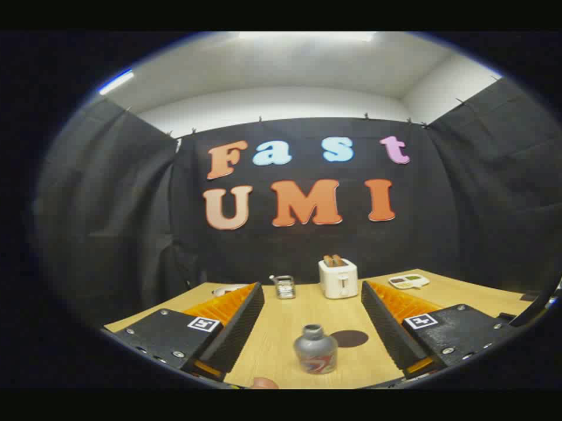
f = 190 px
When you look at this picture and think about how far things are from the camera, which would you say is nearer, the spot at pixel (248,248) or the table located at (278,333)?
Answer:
the table located at (278,333)
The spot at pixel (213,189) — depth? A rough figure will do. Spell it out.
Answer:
one hundred twelve centimetres
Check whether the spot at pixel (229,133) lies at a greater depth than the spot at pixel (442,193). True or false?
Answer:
true
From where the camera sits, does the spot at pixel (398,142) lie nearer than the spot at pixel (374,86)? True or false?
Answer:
true
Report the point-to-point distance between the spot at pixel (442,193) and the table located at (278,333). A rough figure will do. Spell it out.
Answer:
one hundred fifteen centimetres
